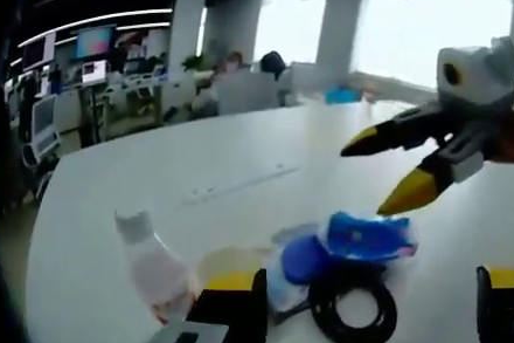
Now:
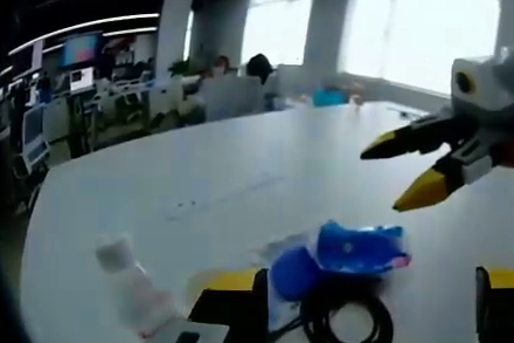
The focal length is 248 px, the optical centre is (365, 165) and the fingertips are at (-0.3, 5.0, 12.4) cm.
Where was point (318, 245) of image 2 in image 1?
[328, 233]
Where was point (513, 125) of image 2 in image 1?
[503, 120]
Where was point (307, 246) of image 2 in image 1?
[317, 233]
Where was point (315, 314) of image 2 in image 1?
[323, 298]
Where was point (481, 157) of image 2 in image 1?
[472, 154]
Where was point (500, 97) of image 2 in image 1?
[490, 90]
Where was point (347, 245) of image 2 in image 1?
[356, 233]
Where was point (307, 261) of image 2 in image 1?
[317, 248]
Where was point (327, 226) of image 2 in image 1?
[337, 215]
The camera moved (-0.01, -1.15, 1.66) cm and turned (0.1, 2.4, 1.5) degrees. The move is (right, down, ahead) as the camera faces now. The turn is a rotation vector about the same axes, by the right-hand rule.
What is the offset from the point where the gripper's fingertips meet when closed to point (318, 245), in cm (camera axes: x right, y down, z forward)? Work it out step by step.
Match in image 1: (328, 233)
Lens distortion: too large to triangulate
Depth by eye ≈ 30.5 cm
Right of the camera ≈ -6.0 cm
Down from the camera ≈ 10.3 cm
Offset = (right, down, depth) - fingertips = (-6.0, 10.3, 30.5) - (-0.3, 5.0, 12.4) = (-5.7, 5.3, 18.1) cm
Would closing now pinch that exact spot? no
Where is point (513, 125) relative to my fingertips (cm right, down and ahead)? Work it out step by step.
Match in image 1: (503, 120)
Lens distortion: too large to triangulate
Depth by eye ≈ 23.1 cm
Right of the camera ≈ 15.9 cm
Down from the camera ≈ -4.3 cm
Offset = (right, down, depth) - fingertips = (15.9, -4.3, 23.1) - (-0.3, 5.0, 12.4) = (16.2, -9.3, 10.7) cm
Would closing now pinch that exact spot? no
